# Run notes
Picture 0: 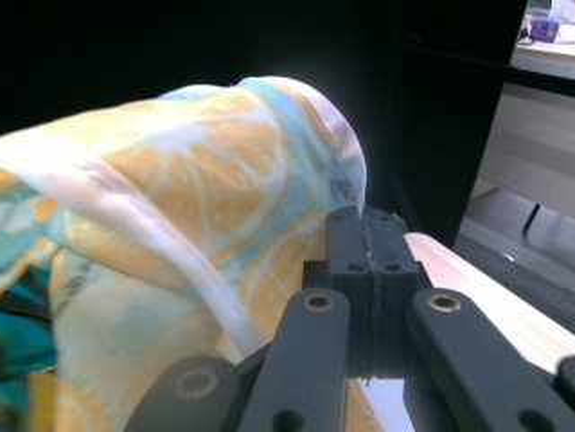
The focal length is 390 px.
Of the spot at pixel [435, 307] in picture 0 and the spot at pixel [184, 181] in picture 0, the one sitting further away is the spot at pixel [184, 181] in picture 0.
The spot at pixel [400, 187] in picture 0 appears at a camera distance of 4.5ft.
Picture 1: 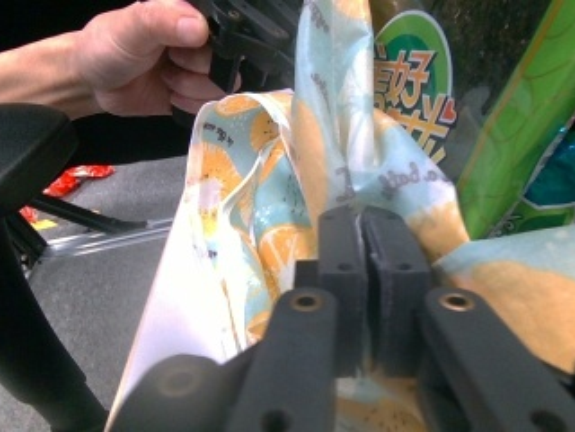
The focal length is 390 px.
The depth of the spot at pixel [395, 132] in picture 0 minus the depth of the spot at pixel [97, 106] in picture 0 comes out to 0.9ft.
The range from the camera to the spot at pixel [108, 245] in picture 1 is 4.3ft.
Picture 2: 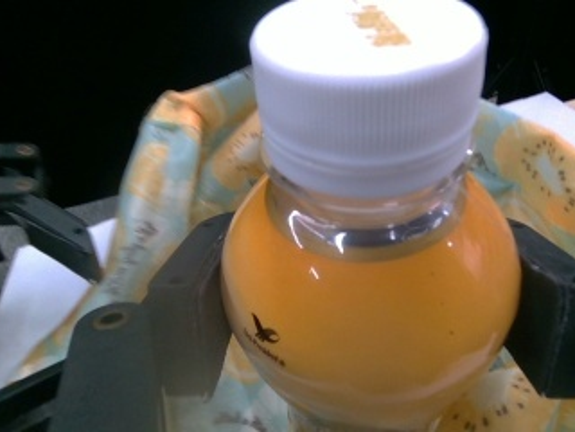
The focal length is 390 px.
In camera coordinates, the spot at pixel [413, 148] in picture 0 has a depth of 4.2ft.
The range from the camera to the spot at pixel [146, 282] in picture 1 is 3.8ft.
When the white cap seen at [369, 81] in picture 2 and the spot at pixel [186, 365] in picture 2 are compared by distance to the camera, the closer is the white cap seen at [369, 81] in picture 2.
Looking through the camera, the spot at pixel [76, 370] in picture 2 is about 0.2ft away.
